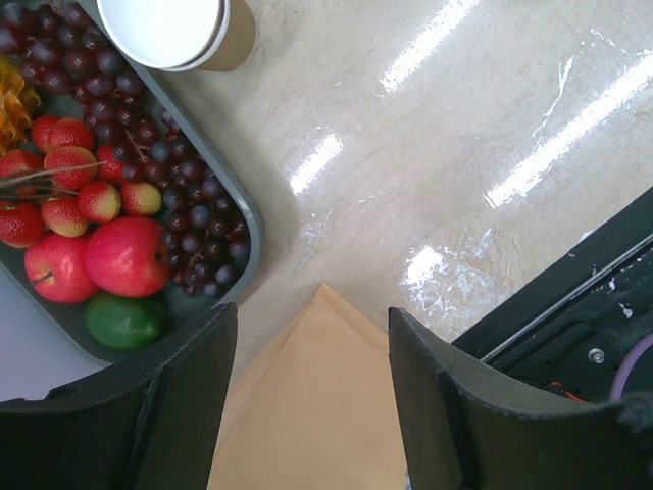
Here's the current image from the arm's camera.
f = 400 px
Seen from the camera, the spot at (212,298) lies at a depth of 40cm.
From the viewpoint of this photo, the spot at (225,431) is 20cm away.
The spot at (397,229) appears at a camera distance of 38cm.
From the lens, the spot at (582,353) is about 37cm away.
